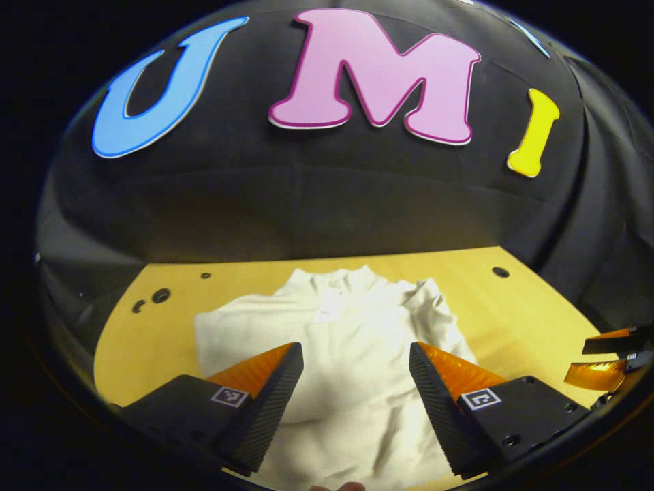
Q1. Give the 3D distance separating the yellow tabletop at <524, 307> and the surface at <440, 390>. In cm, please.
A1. Around 45.9 centimetres.

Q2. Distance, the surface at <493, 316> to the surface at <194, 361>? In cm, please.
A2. Around 52.7 centimetres.

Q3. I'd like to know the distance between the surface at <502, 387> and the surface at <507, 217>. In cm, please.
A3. Around 59.1 centimetres.

